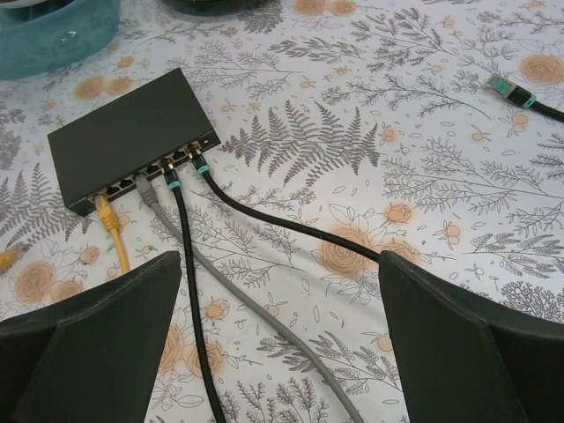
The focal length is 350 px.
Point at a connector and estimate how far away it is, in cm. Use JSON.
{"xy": [522, 97], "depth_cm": 31.0}
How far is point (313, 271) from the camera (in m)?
0.287
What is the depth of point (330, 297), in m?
0.277
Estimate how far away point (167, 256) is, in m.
0.135
